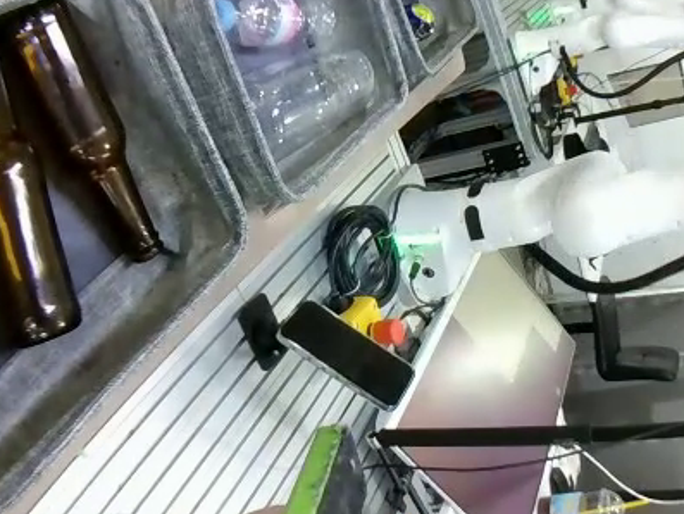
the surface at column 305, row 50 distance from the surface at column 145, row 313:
0.371 metres
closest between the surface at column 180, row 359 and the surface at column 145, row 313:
The surface at column 145, row 313
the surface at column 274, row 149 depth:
0.597 metres
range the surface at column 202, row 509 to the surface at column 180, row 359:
0.168 metres
